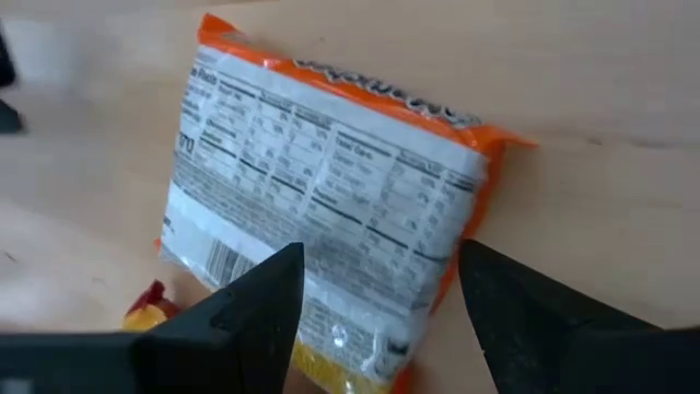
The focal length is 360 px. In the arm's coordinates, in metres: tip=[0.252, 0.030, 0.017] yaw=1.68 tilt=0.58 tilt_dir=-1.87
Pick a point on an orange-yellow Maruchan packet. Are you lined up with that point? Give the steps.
Orange-yellow Maruchan packet: at (329, 163)
Where the gripper would land: (383, 258)
Error right in the picture ≈ -0.013 m
Error up in the picture ≈ 0.029 m
Picture right, in the arm's axes = (cos(yaw), sin(yaw)) = (cos(1.68), sin(1.68)) = (-0.109, 0.994)
Picture up, in the arm's axes = (-sin(yaw), cos(yaw)) = (-0.994, -0.109)
Move = error right × picture right + error up × picture up = -0.013 × (-0.109, 0.994) + 0.029 × (-0.994, -0.109) = (-0.027, -0.016) m
New position = tip + move = (0.252, 0.030) + (-0.027, -0.016) = (0.225, 0.014) m
Distance to move = √((-0.027)² + (-0.016)²) = 0.031 m
Lined up (within 0.02 m)? 0.031 ≥ 0.02, so no
